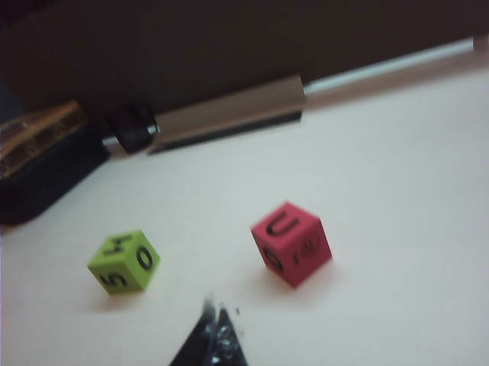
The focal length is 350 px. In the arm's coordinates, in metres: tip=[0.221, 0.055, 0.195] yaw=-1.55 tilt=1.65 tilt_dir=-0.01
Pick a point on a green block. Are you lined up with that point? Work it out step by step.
Green block: pixel (123, 261)
Going straight down, the gripper lands: below the picture
Error right in the picture ≈ -0.187 m
Error up in the picture ≈ 0.236 m
Picture right, in the arm's axes = (cos(yaw), sin(yaw)) = (cos(-1.55), sin(-1.55)) = (0.021, -1.000)
Picture up, in the arm's axes = (-sin(yaw), cos(yaw)) = (1.000, 0.021)
Move = error right × picture right + error up × picture up = -0.187 × (0.021, -1.000) + 0.236 × (1.000, 0.021) = (0.232, 0.192) m
Goal = tip + move = (0.221, 0.055) + (0.232, 0.192) = (0.453, 0.247) m
Length of the move = √(0.232² + 0.192²) = 0.301 m
Lined up (within 0.02 m)? 0.301 ≥ 0.02, so no
